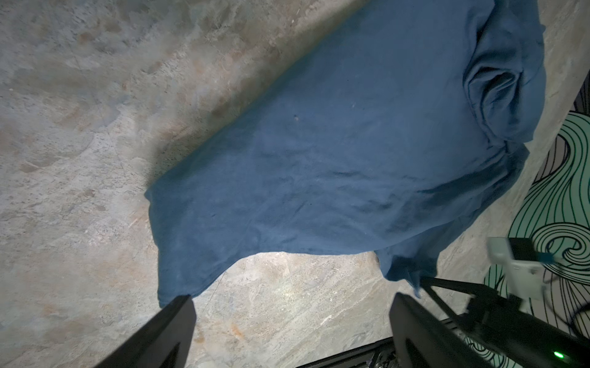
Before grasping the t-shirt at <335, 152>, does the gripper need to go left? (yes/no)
no

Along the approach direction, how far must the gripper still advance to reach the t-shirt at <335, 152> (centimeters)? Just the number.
14.9

